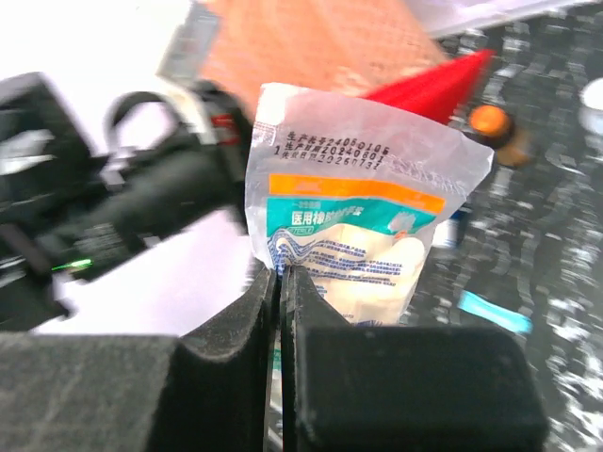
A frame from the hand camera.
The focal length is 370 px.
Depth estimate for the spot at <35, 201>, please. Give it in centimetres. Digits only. 19.6
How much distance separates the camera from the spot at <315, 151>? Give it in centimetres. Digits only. 12.0
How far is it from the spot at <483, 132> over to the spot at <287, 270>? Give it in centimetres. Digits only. 35.7
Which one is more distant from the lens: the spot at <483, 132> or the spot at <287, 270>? spot at <483, 132>
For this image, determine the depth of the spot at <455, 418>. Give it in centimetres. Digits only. 2.9
